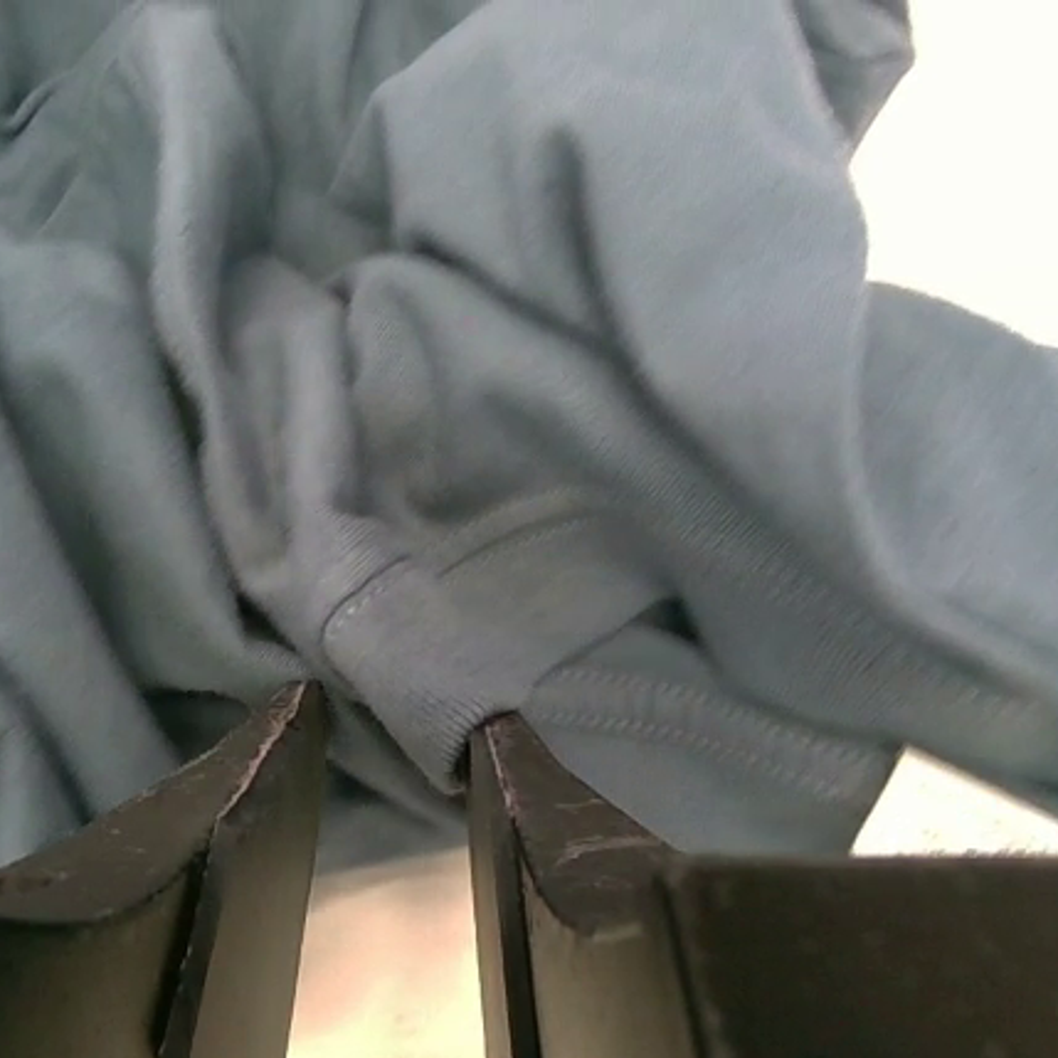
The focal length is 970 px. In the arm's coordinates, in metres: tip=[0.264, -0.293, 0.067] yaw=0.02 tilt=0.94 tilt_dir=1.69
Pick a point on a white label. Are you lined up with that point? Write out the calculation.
White label: pixel (933, 807)
Going straight down, the gripper lands at: (390, 709)
Error right in the picture ~ 0.081 m
Error up in the picture ~ -0.014 m
Picture right, in the arm's axes = (cos(yaw), sin(yaw)) = (cos(0.02), sin(0.02)) = (1.000, 0.020)
Picture up, in the arm's axes = (-sin(yaw), cos(yaw)) = (-0.020, 1.000)
Move = error right * picture right + error up * picture up = 0.081 * (1.000, 0.020) + (-0.014) * (-0.020, 1.000) = (0.081, -0.012) m
Target = tip + move = (0.264, -0.293) + (0.081, -0.012) = (0.345, -0.305) m
Length of the move = sqrt(0.081**2 + (-0.012)**2) = 0.082 m
Lined up (within 0.02 m)? 0.082 >= 0.02, so no
